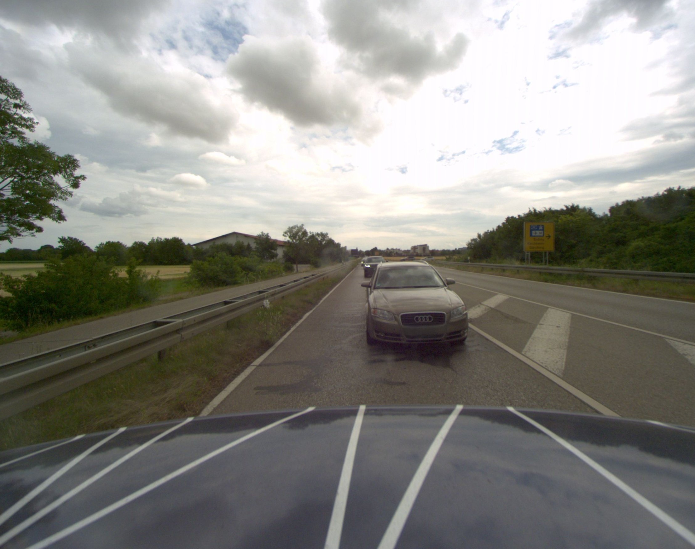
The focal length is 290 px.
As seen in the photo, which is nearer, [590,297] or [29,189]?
[29,189]

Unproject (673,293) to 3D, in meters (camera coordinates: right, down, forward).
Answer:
(10.50, 0.61, 8.67)

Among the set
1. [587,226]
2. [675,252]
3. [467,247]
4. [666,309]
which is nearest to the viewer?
[666,309]

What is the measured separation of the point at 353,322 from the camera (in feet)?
24.8

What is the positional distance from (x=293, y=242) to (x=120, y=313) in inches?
1216

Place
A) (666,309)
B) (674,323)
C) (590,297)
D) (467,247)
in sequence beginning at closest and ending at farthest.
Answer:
(674,323)
(666,309)
(590,297)
(467,247)

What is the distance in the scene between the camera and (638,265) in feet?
58.7

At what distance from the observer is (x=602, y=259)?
2064 cm

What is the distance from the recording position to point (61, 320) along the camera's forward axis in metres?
9.40

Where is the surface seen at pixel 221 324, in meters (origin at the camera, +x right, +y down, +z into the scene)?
(-2.23, 0.88, 5.32)

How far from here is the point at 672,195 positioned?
19870mm

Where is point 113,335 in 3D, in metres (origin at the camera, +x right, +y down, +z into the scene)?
(-5.66, 1.46, 7.39)

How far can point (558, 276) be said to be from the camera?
14.2m

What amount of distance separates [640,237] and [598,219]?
12.1 m

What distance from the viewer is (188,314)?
9.81 metres

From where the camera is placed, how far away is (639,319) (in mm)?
6453

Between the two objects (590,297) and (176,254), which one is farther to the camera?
(176,254)

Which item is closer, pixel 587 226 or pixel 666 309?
pixel 666 309

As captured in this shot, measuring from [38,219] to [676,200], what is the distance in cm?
3459

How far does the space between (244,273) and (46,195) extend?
17.9 meters

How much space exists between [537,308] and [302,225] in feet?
112

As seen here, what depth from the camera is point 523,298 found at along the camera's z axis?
10.2 m

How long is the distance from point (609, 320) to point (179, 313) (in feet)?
41.1
